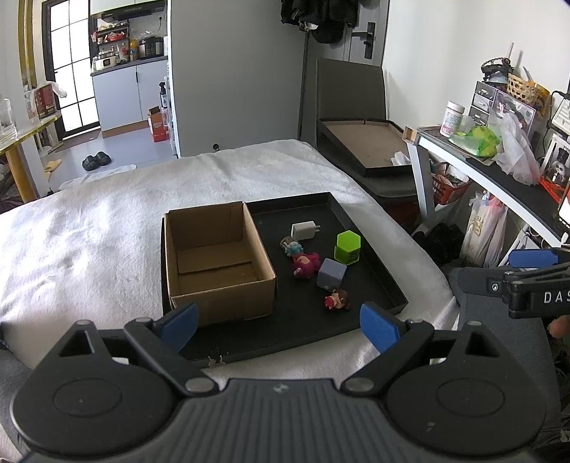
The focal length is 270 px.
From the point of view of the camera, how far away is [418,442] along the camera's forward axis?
0.121 feet

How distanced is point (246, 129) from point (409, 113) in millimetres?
1149

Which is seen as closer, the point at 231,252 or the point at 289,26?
the point at 231,252

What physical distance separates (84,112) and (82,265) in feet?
9.890

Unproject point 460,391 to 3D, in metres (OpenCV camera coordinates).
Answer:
(0.044, 0.039, 0.048)

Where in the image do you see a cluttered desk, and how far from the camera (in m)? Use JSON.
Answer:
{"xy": [503, 168], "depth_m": 0.439}

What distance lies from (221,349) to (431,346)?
349 millimetres

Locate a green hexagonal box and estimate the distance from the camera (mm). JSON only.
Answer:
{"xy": [347, 247], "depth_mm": 496}

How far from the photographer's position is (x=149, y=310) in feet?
1.320

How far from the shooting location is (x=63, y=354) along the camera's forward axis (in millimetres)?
59

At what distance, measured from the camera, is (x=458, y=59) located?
69.4 centimetres

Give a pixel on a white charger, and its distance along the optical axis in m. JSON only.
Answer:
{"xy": [304, 231], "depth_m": 0.550}

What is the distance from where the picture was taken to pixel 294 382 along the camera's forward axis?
0.193ft

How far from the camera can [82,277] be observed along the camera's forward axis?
43.9cm

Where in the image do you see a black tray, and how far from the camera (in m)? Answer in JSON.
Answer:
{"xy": [375, 261], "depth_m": 0.511}

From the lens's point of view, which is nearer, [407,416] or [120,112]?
[407,416]

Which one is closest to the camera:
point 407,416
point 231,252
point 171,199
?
point 407,416

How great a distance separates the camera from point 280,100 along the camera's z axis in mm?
1782

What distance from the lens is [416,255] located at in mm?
551

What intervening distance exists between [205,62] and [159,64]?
3.880ft

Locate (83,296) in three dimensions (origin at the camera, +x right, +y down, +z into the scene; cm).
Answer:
(-38.3, 12.1, 40.5)

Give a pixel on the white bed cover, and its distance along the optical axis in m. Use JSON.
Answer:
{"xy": [81, 234], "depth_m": 0.548}

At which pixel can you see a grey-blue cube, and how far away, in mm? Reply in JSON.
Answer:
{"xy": [331, 274], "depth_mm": 450}
